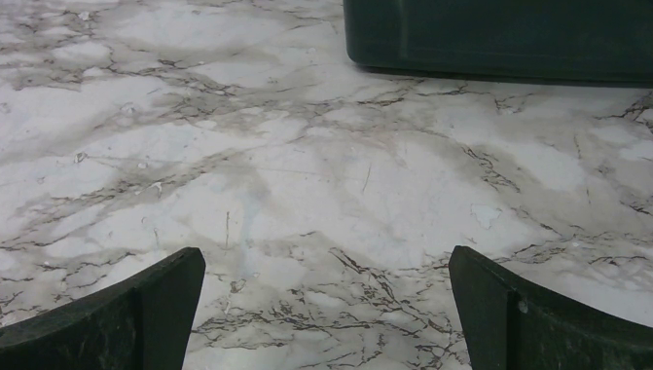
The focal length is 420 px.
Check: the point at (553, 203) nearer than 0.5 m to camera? Yes.
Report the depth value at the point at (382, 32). The point at (382, 32) appears at a camera distance of 0.258 m.
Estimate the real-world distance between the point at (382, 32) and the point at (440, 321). Measured point to point, the point at (382, 32) and the point at (440, 321) are 0.170 m apart.
